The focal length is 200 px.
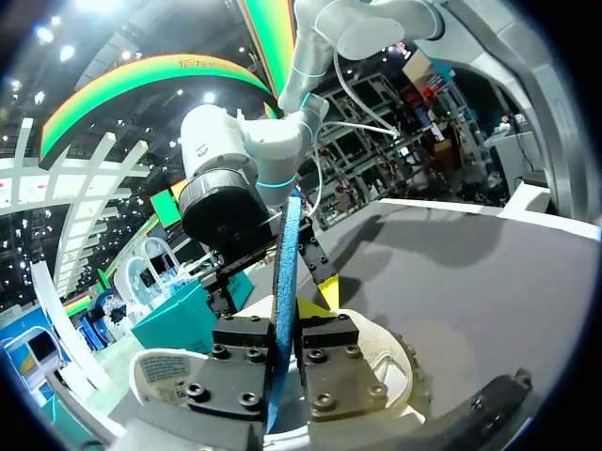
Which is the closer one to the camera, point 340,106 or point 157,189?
point 340,106

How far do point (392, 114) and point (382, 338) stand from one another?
2.684m

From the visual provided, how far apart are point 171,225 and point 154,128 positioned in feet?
10.897

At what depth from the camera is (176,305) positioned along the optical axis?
0.353 metres

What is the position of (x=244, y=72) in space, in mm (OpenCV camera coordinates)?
(-1314, -3962, 3943)

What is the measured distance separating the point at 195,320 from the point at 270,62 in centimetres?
521.0

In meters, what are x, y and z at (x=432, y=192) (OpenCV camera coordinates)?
(2.030, -0.487, 2.408)

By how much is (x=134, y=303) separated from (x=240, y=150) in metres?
7.076

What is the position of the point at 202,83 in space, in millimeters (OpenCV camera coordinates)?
(-2247, -3473, 3567)

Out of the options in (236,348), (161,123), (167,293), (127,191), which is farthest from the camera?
(127,191)

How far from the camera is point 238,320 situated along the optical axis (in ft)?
0.264

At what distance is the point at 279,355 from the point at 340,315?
34 millimetres

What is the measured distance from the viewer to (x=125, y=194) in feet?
16.343

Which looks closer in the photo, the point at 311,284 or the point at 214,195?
the point at 214,195

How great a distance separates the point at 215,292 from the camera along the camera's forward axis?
194 millimetres

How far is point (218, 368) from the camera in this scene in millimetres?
54

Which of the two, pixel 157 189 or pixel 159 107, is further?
pixel 157 189

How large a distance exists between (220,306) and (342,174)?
222.6 centimetres

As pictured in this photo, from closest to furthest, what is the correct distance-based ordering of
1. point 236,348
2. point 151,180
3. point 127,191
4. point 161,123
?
point 236,348, point 161,123, point 127,191, point 151,180

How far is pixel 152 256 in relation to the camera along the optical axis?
510.7 centimetres

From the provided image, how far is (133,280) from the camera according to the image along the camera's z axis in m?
4.724

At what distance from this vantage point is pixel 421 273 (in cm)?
24.8

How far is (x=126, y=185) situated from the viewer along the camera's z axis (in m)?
4.931
